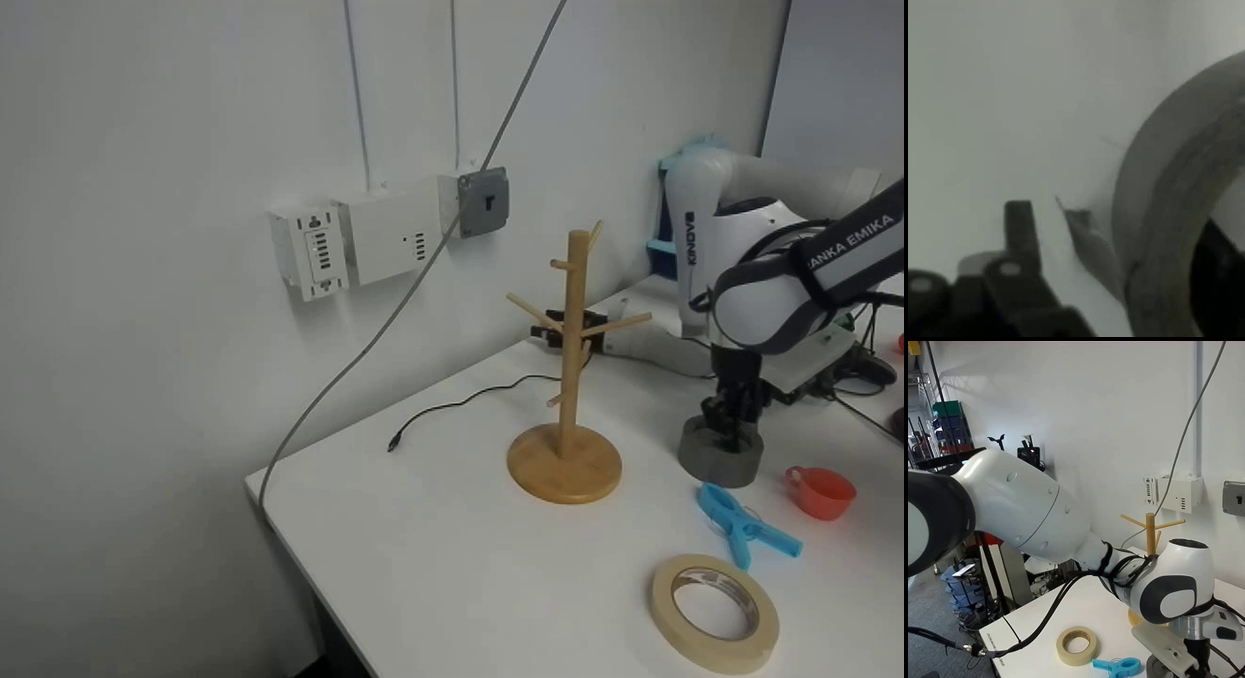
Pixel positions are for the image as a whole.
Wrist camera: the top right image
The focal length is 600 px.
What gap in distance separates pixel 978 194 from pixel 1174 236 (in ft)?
0.223

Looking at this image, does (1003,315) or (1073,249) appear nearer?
(1003,315)

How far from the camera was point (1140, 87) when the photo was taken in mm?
172

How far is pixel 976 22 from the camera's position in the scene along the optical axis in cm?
16.6

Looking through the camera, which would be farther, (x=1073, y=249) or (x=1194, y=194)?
(x=1073, y=249)

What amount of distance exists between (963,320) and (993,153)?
0.069 metres

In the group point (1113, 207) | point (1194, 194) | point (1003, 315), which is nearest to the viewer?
point (1003, 315)

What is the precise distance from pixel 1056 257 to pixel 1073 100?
0.048m

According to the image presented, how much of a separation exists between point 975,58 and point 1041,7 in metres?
0.023

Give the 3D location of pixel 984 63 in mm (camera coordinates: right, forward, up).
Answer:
(-26, 169, 30)

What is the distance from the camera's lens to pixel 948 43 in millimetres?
168

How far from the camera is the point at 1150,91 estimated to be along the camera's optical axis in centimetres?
17.3

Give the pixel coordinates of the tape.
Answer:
[1181, 184]

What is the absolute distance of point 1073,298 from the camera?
0.613 ft

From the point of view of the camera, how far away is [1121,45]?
0.169 m

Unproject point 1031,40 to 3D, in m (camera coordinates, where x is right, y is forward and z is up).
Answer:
(-0.013, 0.168, 0.036)

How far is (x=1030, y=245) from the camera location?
0.455 feet

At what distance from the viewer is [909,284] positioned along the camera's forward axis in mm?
114
